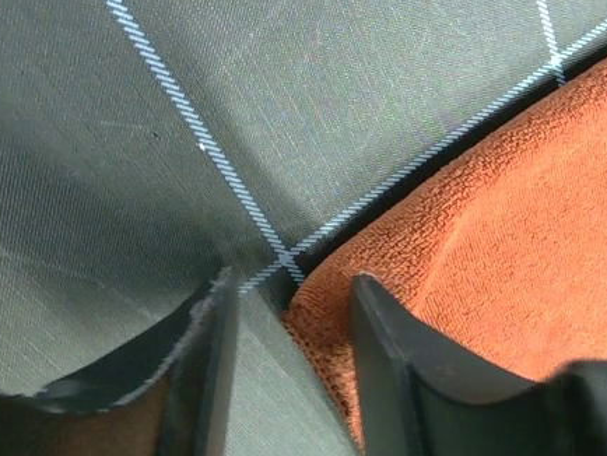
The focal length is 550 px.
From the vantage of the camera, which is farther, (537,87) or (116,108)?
(537,87)

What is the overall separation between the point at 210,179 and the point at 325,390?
8.5cm

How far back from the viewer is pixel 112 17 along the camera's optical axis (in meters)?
0.118

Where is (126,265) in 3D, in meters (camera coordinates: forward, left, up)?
(0.141, 0.045, -0.009)

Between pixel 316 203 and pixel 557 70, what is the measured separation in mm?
89

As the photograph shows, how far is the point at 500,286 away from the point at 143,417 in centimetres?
16.2

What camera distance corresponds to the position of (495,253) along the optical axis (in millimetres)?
191

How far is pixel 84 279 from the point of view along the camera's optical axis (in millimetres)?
138

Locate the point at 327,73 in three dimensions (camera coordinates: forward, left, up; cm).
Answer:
(14.2, -0.6, 4.0)

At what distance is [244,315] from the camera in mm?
161

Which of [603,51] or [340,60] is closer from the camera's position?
[340,60]

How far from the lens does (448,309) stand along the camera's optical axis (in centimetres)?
19.1

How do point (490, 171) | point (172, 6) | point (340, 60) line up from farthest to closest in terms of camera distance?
point (490, 171)
point (340, 60)
point (172, 6)

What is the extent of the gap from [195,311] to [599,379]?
87 millimetres

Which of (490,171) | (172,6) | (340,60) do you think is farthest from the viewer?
(490,171)

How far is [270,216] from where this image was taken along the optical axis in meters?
0.152

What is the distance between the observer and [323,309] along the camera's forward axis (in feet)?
0.523

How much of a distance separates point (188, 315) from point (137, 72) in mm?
57

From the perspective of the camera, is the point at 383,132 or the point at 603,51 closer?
the point at 383,132

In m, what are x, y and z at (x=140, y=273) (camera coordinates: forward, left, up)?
(0.143, 0.042, -0.012)

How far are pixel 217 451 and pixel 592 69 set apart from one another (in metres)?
0.159

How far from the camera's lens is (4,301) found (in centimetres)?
13.3

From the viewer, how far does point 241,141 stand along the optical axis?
0.140 m
